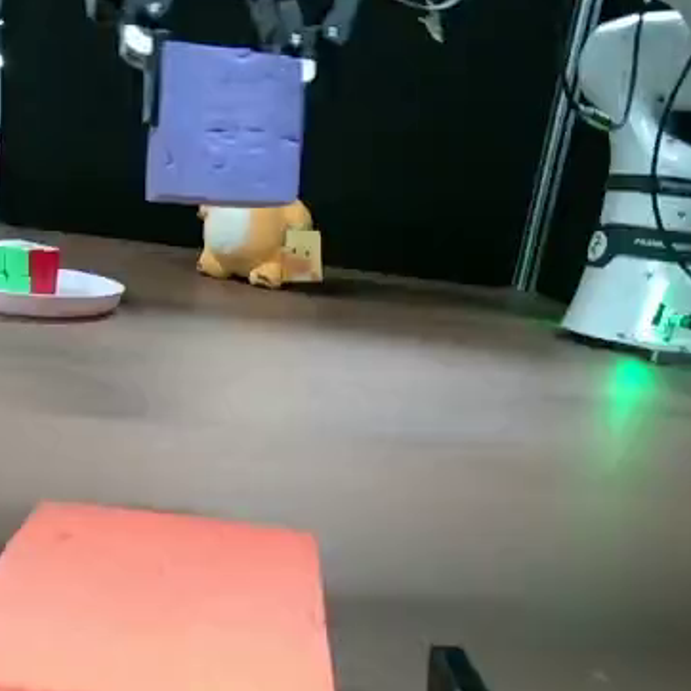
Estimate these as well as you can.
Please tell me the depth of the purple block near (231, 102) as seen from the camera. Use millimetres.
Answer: 341 millimeters
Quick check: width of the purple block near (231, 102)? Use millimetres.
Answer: 67 millimeters
